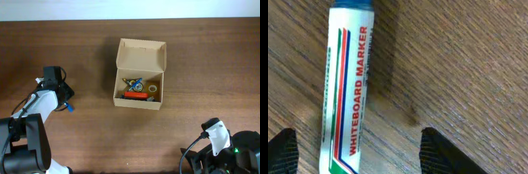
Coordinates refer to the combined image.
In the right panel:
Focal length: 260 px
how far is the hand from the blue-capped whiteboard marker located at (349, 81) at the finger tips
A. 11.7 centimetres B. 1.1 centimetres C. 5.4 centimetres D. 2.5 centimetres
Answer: D
